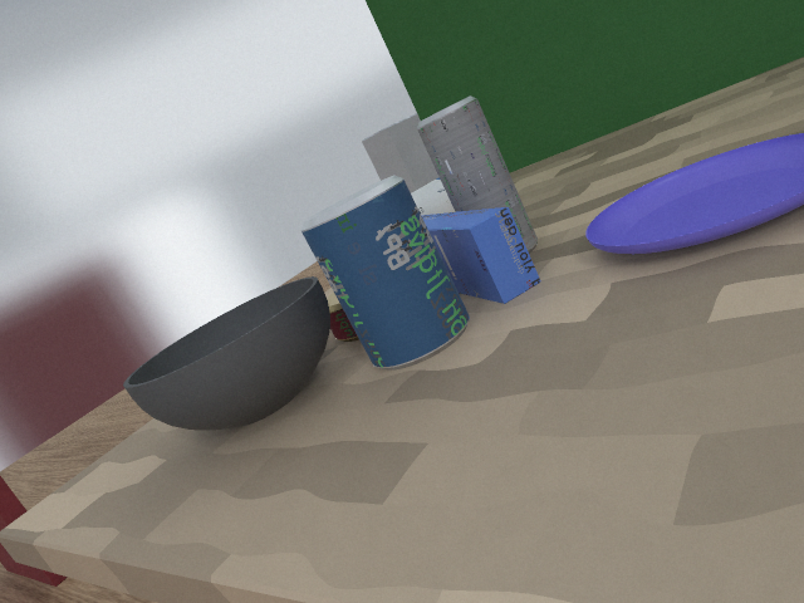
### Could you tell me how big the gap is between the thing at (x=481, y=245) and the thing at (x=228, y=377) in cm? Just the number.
9.4

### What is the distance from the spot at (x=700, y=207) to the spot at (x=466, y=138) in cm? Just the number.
17.3

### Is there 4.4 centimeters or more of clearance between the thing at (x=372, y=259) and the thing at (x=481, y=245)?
no

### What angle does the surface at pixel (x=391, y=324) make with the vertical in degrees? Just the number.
0

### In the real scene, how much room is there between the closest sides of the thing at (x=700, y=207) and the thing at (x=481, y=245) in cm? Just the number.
3.9

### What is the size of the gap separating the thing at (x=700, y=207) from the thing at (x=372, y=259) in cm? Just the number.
9.2

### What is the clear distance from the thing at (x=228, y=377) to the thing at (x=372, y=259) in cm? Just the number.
1.7

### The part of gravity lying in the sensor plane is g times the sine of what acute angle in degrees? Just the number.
76

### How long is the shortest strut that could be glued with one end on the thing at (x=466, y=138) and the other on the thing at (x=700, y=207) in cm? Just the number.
6.3

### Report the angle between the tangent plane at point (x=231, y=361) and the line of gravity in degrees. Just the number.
5

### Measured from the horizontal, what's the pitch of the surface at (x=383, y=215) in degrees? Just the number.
90

